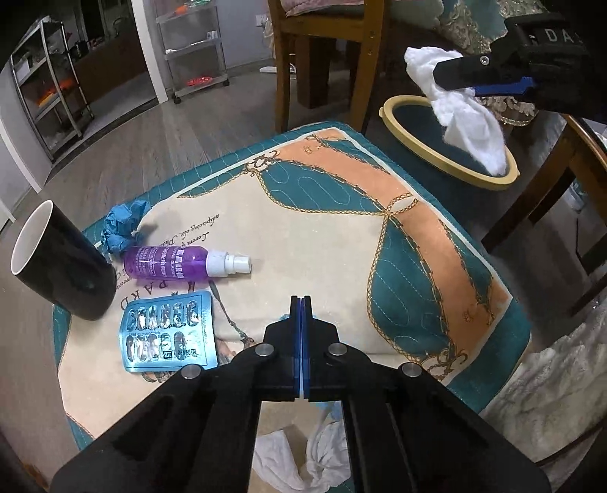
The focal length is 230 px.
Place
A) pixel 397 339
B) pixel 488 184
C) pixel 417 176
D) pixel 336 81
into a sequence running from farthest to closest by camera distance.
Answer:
pixel 336 81 > pixel 417 176 > pixel 488 184 > pixel 397 339

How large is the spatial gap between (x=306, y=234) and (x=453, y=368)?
18.6 cm

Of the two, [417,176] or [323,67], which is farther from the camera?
[323,67]

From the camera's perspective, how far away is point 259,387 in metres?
0.065

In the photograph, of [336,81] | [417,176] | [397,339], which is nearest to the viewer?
[397,339]

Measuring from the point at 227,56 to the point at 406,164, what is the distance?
60.14 inches

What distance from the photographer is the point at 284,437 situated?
12.2cm

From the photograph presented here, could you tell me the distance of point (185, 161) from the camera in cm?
68.3

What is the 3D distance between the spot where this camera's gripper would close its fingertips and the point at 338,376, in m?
0.063

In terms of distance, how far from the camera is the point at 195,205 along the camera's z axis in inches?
9.84

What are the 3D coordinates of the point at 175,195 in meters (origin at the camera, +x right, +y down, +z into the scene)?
(-0.157, -0.065, 0.257)

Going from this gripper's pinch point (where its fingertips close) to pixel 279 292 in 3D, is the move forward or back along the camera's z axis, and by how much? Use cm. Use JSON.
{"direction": "forward", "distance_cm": 6.4}

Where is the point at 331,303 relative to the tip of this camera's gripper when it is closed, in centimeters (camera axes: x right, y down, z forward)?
(2.5, 1.1, 5.7)

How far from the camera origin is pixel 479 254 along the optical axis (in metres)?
0.199

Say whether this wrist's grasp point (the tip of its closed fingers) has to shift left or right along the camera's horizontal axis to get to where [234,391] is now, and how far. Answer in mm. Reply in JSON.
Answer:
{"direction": "left", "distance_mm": 19}

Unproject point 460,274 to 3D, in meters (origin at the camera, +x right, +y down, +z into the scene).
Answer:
(0.158, 0.027, 0.191)

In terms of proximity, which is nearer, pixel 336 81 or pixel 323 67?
pixel 323 67

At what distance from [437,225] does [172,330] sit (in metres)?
0.278

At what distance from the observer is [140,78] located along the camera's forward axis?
1728mm

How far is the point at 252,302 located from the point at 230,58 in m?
1.657

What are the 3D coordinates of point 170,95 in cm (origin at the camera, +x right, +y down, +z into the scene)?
(-81.5, -95.4, 106.1)

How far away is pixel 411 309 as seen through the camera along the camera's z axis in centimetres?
18.0

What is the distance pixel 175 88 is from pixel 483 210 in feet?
5.306

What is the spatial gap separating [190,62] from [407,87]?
133.8cm

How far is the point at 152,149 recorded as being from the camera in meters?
0.754

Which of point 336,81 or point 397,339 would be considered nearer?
point 397,339

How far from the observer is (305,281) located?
0.200 m
